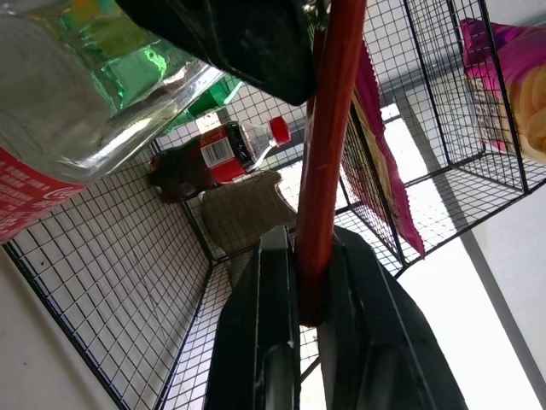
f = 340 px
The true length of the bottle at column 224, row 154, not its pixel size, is 6.0 inches.
